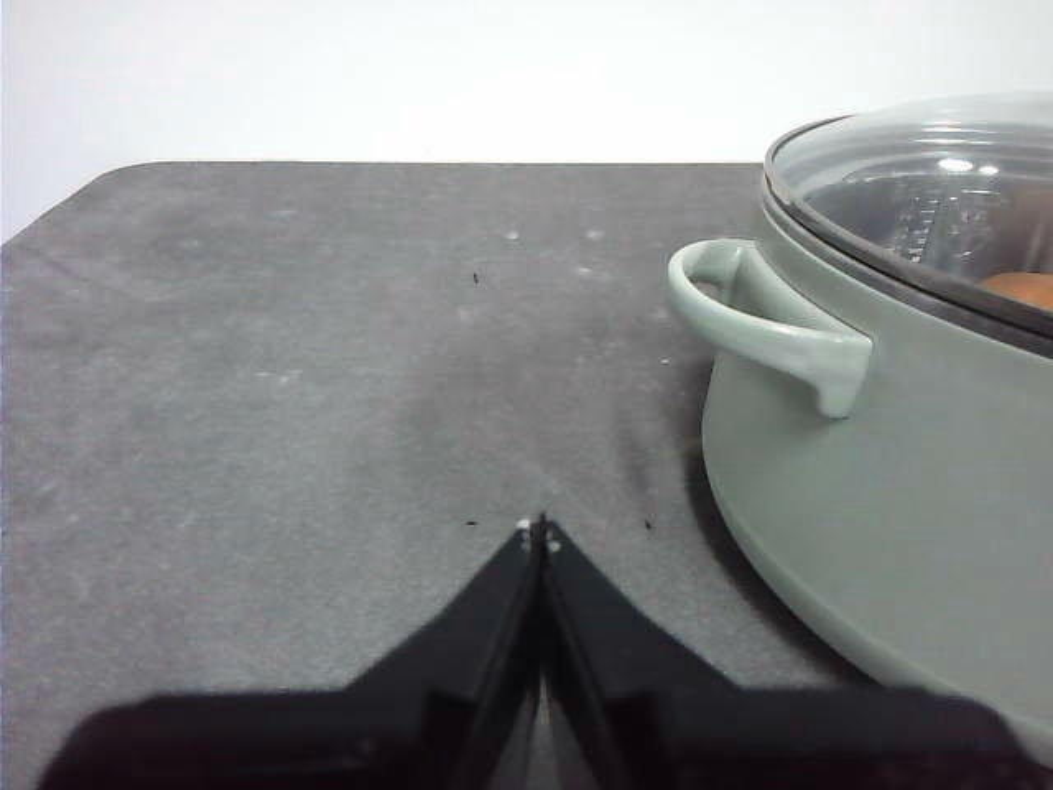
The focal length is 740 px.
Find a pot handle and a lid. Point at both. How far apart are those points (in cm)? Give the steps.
Pot handle: at (825, 353), depth ≈ 19.3 cm
Lid: at (933, 190), depth ≈ 31.8 cm
Gap in the image plane ≈ 12.1 cm
Depth gap = 31.8 - 19.3 = 12.5 cm
Total distance = √(gap in the image plane² + depth gap²) = √(12.1² + 12.5²) = 17.4 cm
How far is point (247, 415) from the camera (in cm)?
36.3
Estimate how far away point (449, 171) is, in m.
0.704
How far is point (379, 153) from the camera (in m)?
0.722
